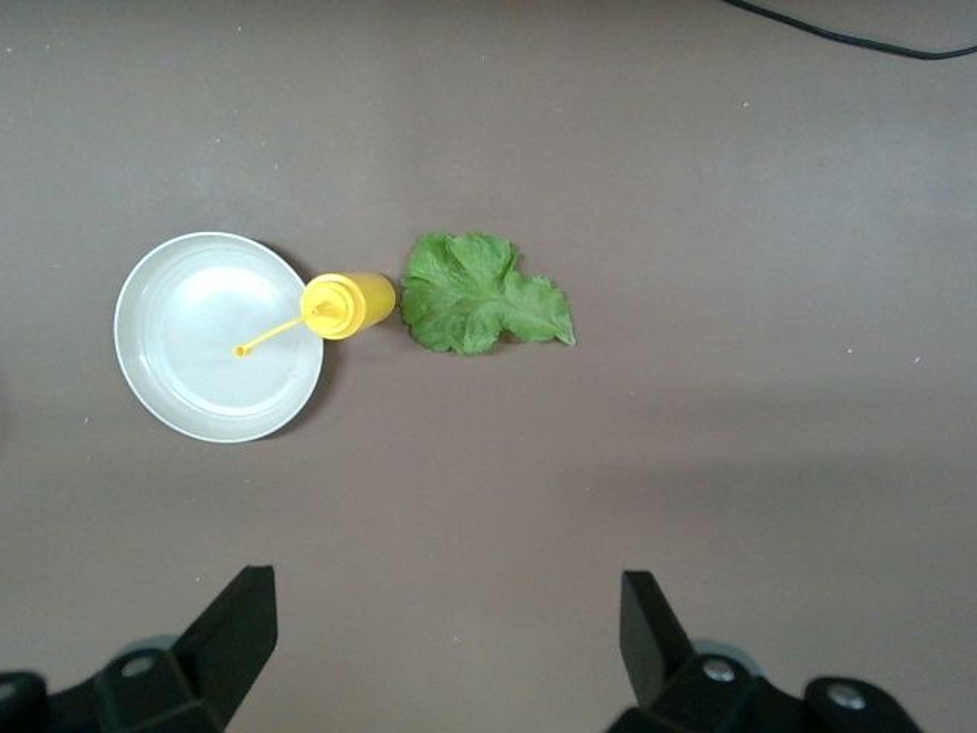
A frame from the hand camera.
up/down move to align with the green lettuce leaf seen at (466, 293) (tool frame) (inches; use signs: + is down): -3
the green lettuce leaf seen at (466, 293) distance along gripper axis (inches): 16
